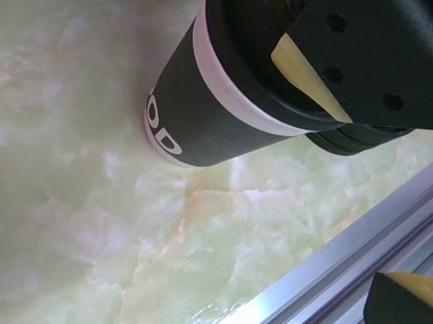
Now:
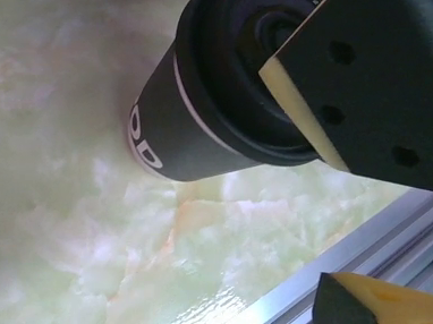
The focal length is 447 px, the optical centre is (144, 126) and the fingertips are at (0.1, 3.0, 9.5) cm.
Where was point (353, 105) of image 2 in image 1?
[349, 65]
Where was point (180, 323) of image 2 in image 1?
[194, 310]
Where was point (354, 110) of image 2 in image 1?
[350, 69]
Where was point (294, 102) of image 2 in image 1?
[301, 68]
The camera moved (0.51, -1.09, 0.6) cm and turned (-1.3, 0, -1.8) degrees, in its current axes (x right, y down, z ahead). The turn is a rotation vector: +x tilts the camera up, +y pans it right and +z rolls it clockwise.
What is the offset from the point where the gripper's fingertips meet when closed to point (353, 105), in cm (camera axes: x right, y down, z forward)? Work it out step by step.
Match in image 1: (349, 65)
Lens distortion: small
Without the rotation = (349, 65) rotated by (1.3, 0, 1.8) degrees = (352, 61)
Shift in y = 61 - 105 = -44 px
Pixels from centre = 61 - 126 = -65 px
Depth = (focal length × move down - pixels from centre × move ahead) / shift = (447 × (-1.09) - (-65) × 0.6) / (-44) = (-487.23 - (-39)) / (-44) = -448.23 / (-44) = 10.2 cm
Right of the camera = (x - centre x) × depth / focal length = (353 - 144) × 10.2 / 447 = 4.8 cm
Down from the camera = (y - centre y) × depth / focal length = (105 - 126) × 10.2 / 447 = -0.5 cm
From the fingertips = (right, down, depth) - fingertips = (4.8, -0.5, 10.2) - (0.1, 3.0, 9.5) = (4.7, -3.5, 0.7) cm
Would closing now pinch that exact spot? no
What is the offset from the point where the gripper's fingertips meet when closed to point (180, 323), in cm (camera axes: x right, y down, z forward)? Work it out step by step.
Match in image 1: (194, 310)
Lens distortion: small
Without the rotation = (194, 310) rotated by (1.3, 0, 1.8) degrees = (188, 300)
Shift in y = 300 - 323 = -23 px
Pixels from centre = 300 - 126 = 174 px
Depth = (focal length × move down - pixels from centre × move ahead) / shift = (447 × (-1.09) - 174 × 0.6) / (-23) = (-487.23 - 104.4) / (-23) = -591.63 / (-23) = 25.7 cm
Right of the camera = (x - centre x) × depth / focal length = (180 - 144) × 25.7 / 447 = 2.1 cm
Down from the camera = (y - centre y) × depth / focal length = (323 - 126) × 25.7 / 447 = 11.3 cm
From the fingertips = (right, down, depth) - fingertips = (2.1, 11.3, 25.7) - (0.1, 3.0, 9.5) = (2.0, 8.3, 16.2) cm
Would closing now pinch that exact spot? no
